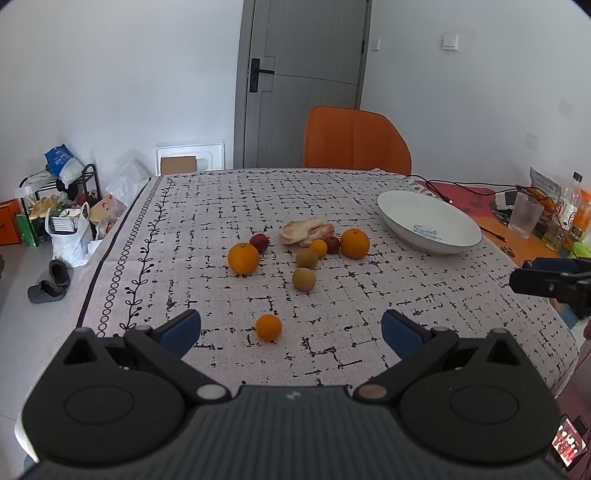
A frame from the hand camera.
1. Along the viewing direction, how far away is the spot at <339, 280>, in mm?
331 mm, roughly.
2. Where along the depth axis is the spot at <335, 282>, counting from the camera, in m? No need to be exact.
Around 0.33 m.
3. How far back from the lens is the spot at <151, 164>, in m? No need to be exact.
It's 1.64 m away.
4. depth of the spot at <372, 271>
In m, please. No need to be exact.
Roughly 0.35 m.
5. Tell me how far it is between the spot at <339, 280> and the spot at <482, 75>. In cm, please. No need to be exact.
My estimate is 116 cm.
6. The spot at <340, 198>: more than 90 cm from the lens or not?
No.
